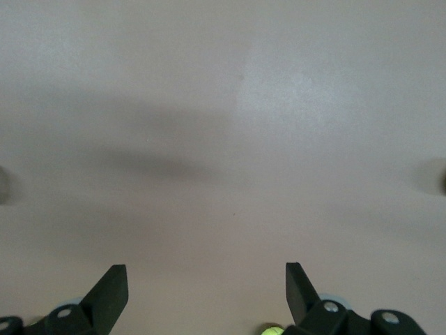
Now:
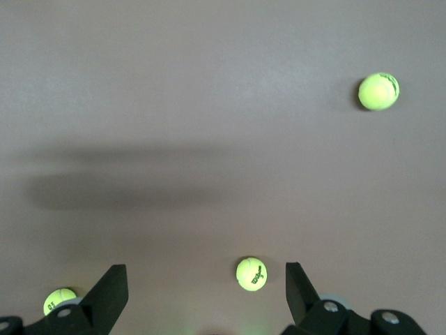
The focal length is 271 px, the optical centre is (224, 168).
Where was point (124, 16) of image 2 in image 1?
[204, 18]
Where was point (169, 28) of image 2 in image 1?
[257, 48]
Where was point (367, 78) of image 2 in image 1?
out of view
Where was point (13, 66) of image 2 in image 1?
[42, 44]
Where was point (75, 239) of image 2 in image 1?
[72, 267]
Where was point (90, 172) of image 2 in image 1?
[110, 194]
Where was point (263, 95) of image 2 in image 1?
[345, 155]
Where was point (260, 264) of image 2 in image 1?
out of view
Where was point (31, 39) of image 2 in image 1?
[74, 15]
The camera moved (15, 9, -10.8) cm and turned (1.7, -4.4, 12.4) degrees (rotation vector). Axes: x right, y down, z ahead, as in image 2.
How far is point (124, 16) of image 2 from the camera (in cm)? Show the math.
Match in image 1: (204, 18)
Lens distortion: small
Corrected for the turn = (204, 18) rotated by (-1.7, 4.4, -12.4) degrees = (195, 35)
Disparity in x = 195 - 124 = 71 px
Pixels from centre = 195 - 224 = -29 px
Depth = (focal length × move right - pixels from centre × move ahead) / disparity = (271 × 15 - (-29) × (-10.8)) / 71 = (4065 - 313.2) / 71 = 3751.8 / 71 = 52.8 cm
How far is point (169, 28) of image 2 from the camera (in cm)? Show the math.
Match in image 1: (257, 48)
Lens distortion: small
Corrected for the turn = (257, 48) rotated by (-1.7, 4.4, -12.4) degrees = (252, 50)
Disparity in x = 252 - 169 = 83 px
Pixels from centre = 252 - 224 = 28 px
Depth = (focal length × move right - pixels from centre × move ahead) / disparity = (271 × 15 - 28 × (-10.8)) / 83 = (4065 - (-302.4)) / 83 = 4367.4 / 83 = 52.6 cm
